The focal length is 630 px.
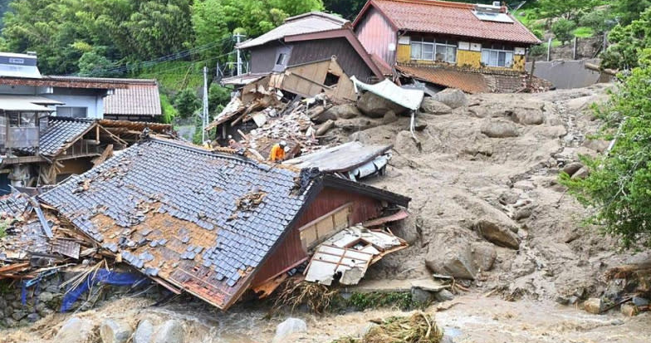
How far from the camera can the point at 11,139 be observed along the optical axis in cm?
1928

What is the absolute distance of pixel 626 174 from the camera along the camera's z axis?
440 inches

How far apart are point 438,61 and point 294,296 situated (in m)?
18.9

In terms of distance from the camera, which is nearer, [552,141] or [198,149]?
[198,149]

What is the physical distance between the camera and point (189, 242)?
41.4ft

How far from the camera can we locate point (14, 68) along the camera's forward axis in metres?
24.5

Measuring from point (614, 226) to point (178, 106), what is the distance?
27.0m

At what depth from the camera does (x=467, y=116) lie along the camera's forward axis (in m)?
23.0

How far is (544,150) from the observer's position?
63.8 ft

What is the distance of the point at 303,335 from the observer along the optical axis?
10.5 meters

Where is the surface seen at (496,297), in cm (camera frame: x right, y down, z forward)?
(352, 260, 1293)

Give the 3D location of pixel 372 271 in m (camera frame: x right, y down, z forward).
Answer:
(1.00, 2.15, 13.44)

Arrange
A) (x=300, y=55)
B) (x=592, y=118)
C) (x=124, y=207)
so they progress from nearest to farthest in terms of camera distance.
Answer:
(x=124, y=207)
(x=592, y=118)
(x=300, y=55)

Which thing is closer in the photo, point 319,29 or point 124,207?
point 124,207

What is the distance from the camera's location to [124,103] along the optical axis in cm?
3014

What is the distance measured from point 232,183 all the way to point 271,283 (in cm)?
284

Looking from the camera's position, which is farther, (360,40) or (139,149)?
(360,40)

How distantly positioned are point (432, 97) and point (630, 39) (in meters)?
7.74

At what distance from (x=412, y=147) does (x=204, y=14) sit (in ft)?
67.2

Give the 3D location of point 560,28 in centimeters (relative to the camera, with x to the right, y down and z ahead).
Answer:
(1414, -861, 3781)

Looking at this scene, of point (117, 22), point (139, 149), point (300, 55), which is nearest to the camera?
point (139, 149)

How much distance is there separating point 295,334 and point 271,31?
20845 mm

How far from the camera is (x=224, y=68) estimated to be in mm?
37238
